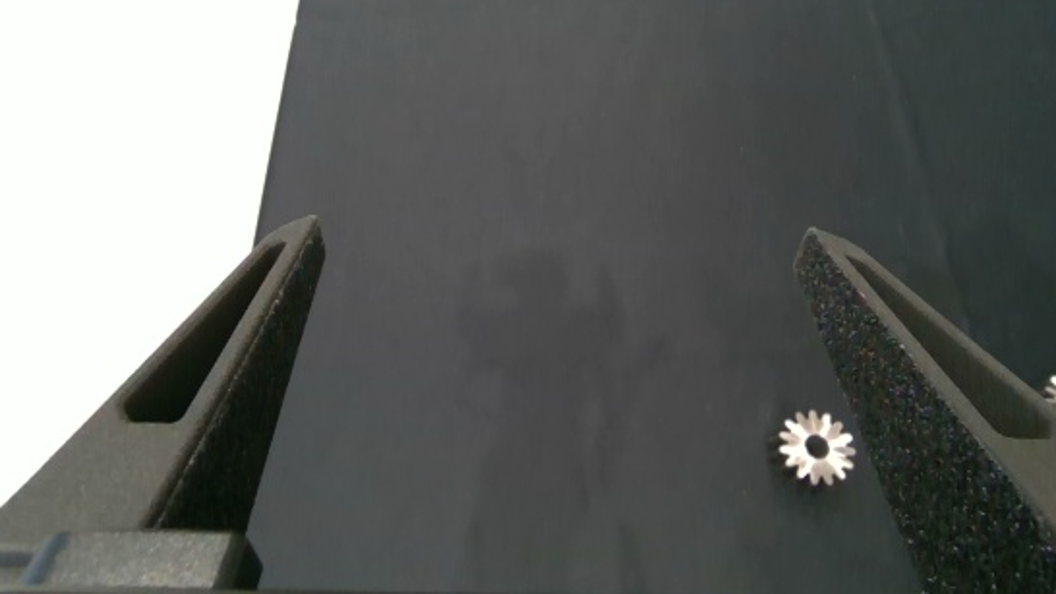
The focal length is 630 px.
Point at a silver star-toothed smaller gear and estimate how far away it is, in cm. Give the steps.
Location: (815, 447)
Endpoints: (780, 447), (851, 447)
Span in the image = 851 - 780 = 71 px
Physical span ≈ 5.1 cm
Depth = focal length * physical span / span in the image = 630 * 5.1 / 71 = 45.3 cm
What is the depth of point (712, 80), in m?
0.615
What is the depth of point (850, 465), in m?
0.446
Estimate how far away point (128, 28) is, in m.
0.724
